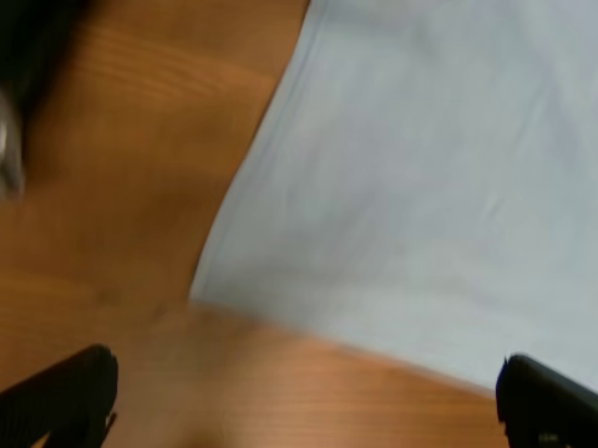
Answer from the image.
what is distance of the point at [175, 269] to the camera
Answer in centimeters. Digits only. 27.0
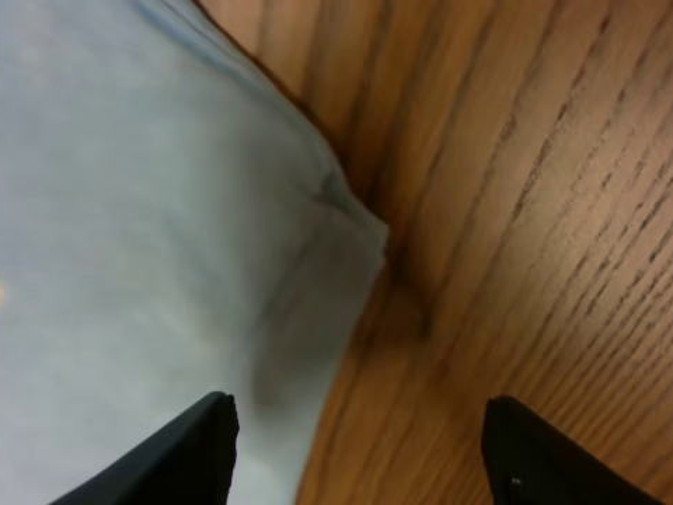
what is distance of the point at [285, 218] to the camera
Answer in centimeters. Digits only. 10.5
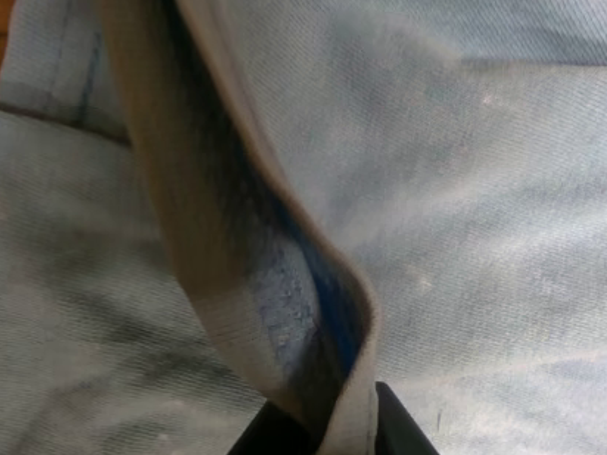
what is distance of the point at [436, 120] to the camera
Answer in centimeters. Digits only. 11.0
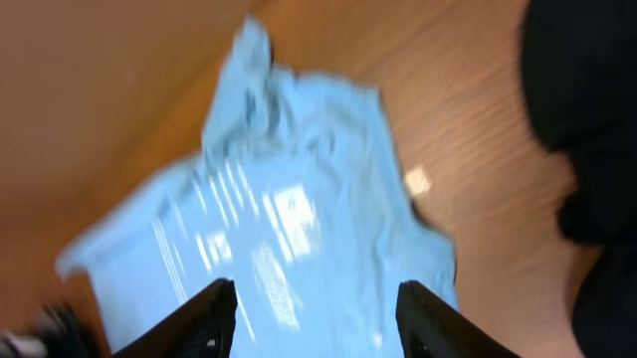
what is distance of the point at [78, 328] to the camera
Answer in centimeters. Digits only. 66.8
